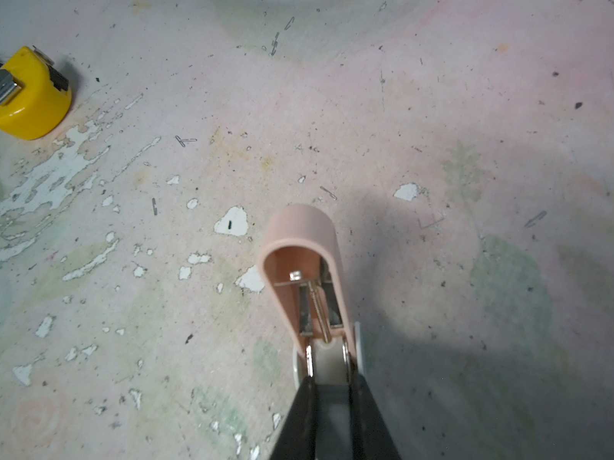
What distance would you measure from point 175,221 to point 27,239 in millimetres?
111

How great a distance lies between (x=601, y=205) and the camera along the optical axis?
11.2 centimetres

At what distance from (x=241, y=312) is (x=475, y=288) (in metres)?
0.117

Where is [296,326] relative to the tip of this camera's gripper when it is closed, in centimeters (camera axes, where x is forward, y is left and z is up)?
(0.4, 1.1, 2.0)

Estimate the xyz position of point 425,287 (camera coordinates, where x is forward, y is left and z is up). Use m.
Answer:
(0.120, -0.057, -0.026)

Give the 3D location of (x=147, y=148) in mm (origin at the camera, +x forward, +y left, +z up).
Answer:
(194, 110, 52)

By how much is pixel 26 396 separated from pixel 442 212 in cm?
24.6

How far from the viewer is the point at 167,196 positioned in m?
0.176

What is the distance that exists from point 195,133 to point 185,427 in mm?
164

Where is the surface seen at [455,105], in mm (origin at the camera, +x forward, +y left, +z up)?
(147, -87, 68)

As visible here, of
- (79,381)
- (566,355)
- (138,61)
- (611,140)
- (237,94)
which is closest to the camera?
(566,355)

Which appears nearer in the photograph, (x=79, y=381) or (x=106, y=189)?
(x=79, y=381)

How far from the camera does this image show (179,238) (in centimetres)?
16.4

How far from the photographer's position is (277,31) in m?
0.202

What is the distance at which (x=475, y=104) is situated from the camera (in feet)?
0.472

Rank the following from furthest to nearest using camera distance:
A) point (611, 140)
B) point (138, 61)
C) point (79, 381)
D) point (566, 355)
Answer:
1. point (138, 61)
2. point (79, 381)
3. point (611, 140)
4. point (566, 355)

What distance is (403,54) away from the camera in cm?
16.7

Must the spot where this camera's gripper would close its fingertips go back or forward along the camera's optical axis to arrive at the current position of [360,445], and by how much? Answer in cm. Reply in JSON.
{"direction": "back", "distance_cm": 2.5}

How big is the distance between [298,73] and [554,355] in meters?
0.205

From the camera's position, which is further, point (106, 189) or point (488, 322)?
point (106, 189)

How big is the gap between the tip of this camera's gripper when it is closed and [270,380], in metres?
0.043

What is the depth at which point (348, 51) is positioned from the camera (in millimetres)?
179

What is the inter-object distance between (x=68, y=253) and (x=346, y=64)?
0.704 feet

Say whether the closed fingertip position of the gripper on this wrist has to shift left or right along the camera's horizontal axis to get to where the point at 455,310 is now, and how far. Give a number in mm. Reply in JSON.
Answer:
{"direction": "right", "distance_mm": 62}

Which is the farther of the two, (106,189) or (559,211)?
(106,189)

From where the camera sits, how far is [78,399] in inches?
5.77

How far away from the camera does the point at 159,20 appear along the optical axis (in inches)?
9.43
